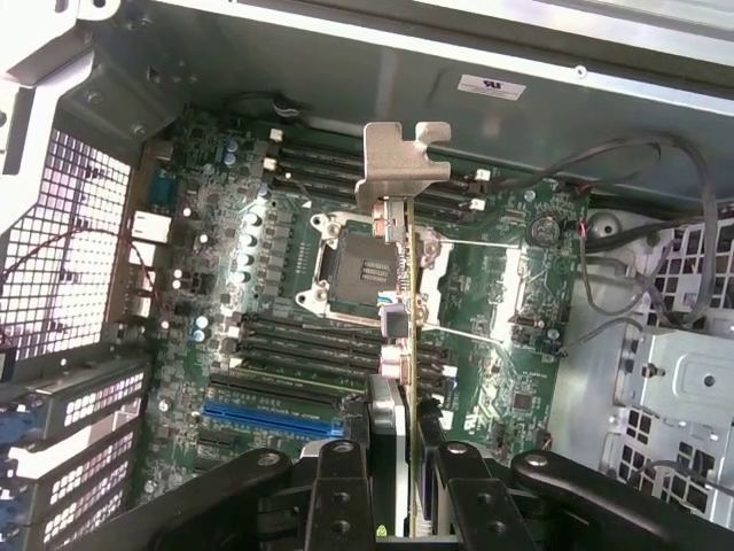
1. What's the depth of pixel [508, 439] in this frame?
Around 32.4 cm
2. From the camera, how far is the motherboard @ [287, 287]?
Around 31.9 cm
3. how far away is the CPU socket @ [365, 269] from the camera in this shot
Around 31.9 cm
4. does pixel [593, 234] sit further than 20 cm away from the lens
Yes
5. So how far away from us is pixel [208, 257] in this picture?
Around 31.9 cm
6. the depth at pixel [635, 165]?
Around 26.9 cm
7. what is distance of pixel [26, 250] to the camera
Around 20.6 cm
